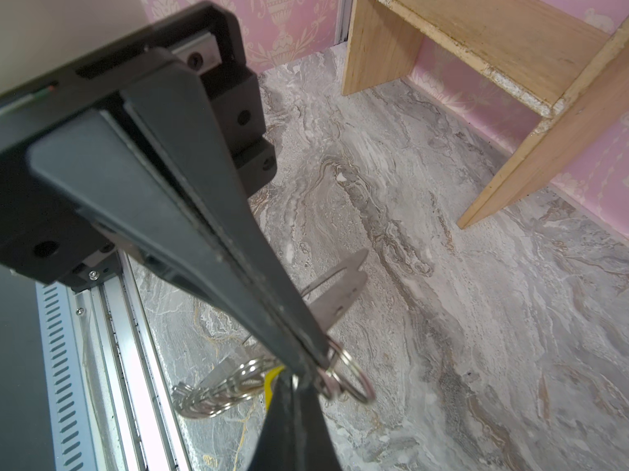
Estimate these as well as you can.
Q1. The spot at pixel 542,51 is how far from the camera? In cm, please.
A1. It's 37.1 centimetres away.

Q2. Say the depth of the spot at pixel 189,130. In cm, please.
A2. Maybe 7.0 centimetres.

Q3. Compared with the spot at pixel 243,151, is the spot at pixel 176,241 closer to the camera?
A3. yes

Q4. Estimate the distance from the camera to the spot at pixel 603,416. In cm, please.
A4. Around 37.5 centimetres.

Q5. Who's closer to the camera, the spot at pixel 156,208 or the spot at pixel 27,345?
A5. Closer: the spot at pixel 156,208

Q6. Measure how far the spot at pixel 542,51 and the spot at pixel 27,345 are from each other. In cm, please.
A6. Approximately 77.3 centimetres.

Q7. What's the as-the-crow-flies distance from the spot at pixel 156,208 to the spot at pixel 603,416? In cm, please.
A7. Around 53.8 centimetres.

